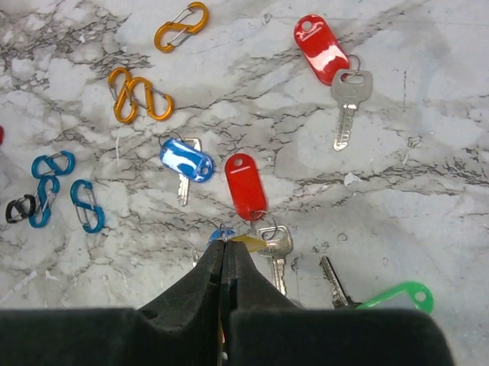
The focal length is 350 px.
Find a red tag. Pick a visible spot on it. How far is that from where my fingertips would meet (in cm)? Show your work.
Where the fingertips would meet: at (226, 246), depth ~ 14.9 cm
Red tag: at (322, 51), depth ~ 22.5 cm
Forward = object depth - fingertip depth = 22.5 - 14.9 = 7.6 cm
Right of the fingertips ~ 5.9 cm
Down from the fingertips ~ -11.7 cm
Total distance = sqrt(forward**2 + right**2 + down**2) = sqrt(7.6**2 + 5.9**2 + (-11.7)**2) = 15.1 cm
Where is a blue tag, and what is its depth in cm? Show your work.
Position in the image: (189, 162)
Opposite edges: (180, 172), (192, 149)
Apparent span = sqrt((192 - 180)**2 + (172 - 149)**2) = 26 px
Physical span ~ 2.0 cm
Depth = focal length * physical span / apparent span = 350 * 2.0 / 26 = 26.9 cm
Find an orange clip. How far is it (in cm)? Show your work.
Position in the image: (174, 25)
Opposite edges: (156, 47), (206, 8)
Apparent span = sqrt((206 - 156)**2 + (47 - 8)**2) = 63 px
Physical span ~ 5.1 cm
Depth = focal length * physical span / apparent span = 350 * 5.1 / 63 = 28.3 cm
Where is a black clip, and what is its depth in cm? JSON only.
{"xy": [17, 204], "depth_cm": 33.1}
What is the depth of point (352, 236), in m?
0.22
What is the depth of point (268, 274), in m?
0.24
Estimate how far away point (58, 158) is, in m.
0.32
